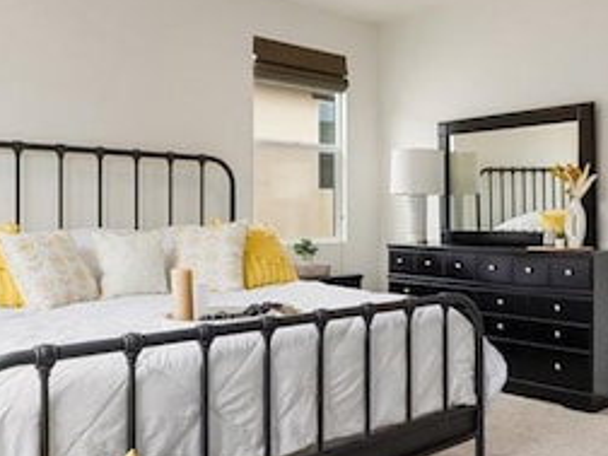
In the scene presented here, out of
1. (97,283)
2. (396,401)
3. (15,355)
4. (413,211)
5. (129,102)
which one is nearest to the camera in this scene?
(15,355)

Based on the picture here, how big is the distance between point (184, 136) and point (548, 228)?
2.49m

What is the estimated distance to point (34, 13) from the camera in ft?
12.6

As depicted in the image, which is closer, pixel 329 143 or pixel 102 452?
pixel 102 452

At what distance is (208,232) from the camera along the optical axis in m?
3.65

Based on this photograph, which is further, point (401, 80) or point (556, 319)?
point (401, 80)

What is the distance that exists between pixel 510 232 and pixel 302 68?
2009mm

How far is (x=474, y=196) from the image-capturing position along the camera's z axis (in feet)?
15.5

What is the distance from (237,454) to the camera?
205 centimetres

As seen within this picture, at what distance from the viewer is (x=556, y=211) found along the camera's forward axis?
13.5 feet

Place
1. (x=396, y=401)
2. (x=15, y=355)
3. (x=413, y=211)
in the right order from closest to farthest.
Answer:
(x=15, y=355)
(x=396, y=401)
(x=413, y=211)

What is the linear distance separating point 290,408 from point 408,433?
612mm

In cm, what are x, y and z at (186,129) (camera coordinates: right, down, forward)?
(-74, -66, 443)

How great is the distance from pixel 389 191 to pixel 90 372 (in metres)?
3.82

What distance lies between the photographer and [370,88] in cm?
552

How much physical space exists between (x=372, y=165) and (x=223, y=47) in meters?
1.66

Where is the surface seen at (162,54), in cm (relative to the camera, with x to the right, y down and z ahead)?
(-88, -112, 432)

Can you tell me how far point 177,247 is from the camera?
143 inches

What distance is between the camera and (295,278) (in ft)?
12.8

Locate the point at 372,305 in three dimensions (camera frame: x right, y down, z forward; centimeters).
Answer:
(27, 29, 240)

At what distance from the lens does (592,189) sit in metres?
4.03

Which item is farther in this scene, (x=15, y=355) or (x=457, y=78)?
(x=457, y=78)

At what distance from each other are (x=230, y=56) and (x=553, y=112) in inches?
89.3
